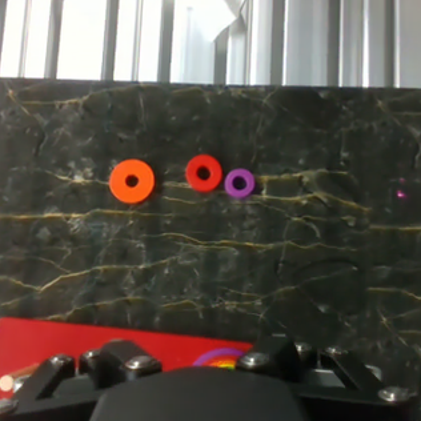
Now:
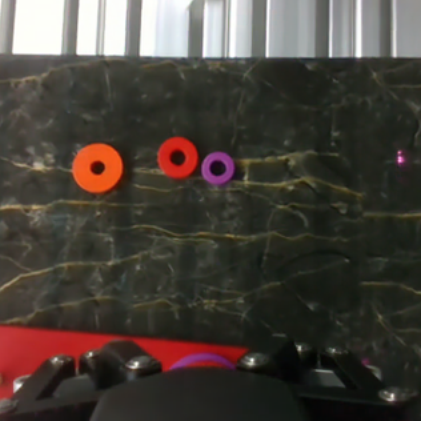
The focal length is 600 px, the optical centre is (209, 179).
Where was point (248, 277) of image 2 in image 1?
[265, 282]
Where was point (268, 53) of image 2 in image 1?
[285, 82]
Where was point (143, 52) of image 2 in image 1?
[173, 79]
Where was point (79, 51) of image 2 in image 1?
[116, 77]
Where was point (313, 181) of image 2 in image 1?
[325, 196]
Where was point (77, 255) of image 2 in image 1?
[112, 259]
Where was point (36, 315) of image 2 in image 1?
[74, 312]
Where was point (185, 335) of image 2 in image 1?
[209, 333]
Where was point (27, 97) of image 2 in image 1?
[69, 118]
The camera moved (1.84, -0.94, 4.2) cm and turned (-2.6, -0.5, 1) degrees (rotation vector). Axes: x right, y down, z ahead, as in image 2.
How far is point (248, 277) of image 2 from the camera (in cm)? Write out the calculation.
Match in image 1: (265, 282)
Lens distortion: small
With the camera's turn undone = (265, 282) rotated by (2.6, 0.5, -1) degrees = (271, 253)
Disparity in y = 253 − 277 = -24 px
Pixels from centre = 253 − 179 = 74 px
Depth = (focal length × move down − pixels from centre × move ahead) / disparity = (600 × (-0.94) − 74 × 4.2) / (-24) = (-564 − 310.8) / (-24) = -874.8 / (-24) = 36.4 cm
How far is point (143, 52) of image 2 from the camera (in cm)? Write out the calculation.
Match in image 1: (173, 79)
Lens distortion: small
With the camera's turn undone = (173, 79) rotated by (2.6, 0.5, -1) degrees = (176, 51)
Disparity in x = 176 − 143 = 33 px
Pixels from centre = 176 − 209 = -33 px
Depth = (focal length × move right − pixels from centre × move ahead) / disparity = (600 × 1.84 − (-33) × 4.2) / 33 = (1104 − (-138.6)) / 33 = 1242.6 / 33 = 37.7 cm
